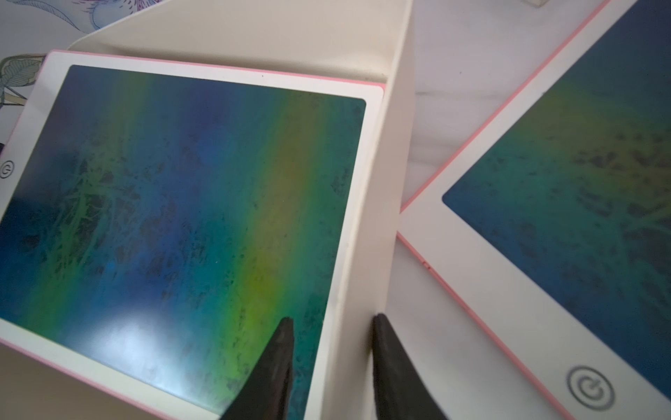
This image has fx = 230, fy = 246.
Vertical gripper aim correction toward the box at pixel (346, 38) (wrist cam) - up
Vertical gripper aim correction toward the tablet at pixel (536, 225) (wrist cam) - up
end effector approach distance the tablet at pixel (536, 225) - 0.030 m
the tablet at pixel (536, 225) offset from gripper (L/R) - 0.095 m right
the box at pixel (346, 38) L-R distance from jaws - 0.009 m right
